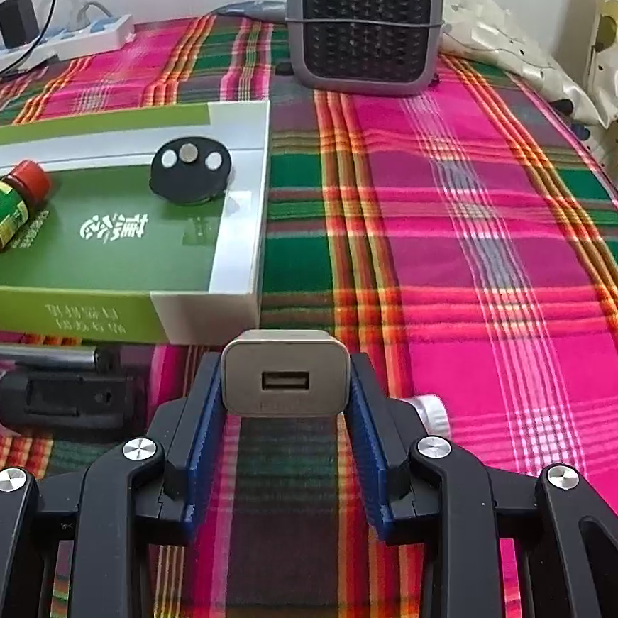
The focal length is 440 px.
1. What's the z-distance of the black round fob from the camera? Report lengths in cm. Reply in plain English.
The camera is 23.6 cm from the black round fob.
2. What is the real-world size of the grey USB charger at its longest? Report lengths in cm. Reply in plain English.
Around 3.3 cm, longest side.
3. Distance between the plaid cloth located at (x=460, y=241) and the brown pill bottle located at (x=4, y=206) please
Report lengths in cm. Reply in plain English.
roughly 25.0 cm
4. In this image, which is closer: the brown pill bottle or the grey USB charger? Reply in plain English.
The nearer one is the grey USB charger.
